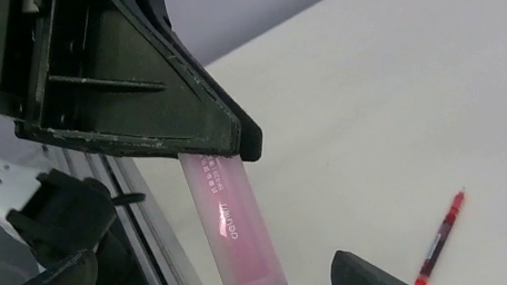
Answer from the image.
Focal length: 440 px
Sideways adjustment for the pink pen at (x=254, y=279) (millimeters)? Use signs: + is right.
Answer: 15
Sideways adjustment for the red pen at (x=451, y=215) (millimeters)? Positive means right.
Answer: 232
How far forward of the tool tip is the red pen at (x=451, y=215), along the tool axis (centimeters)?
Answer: 18.4
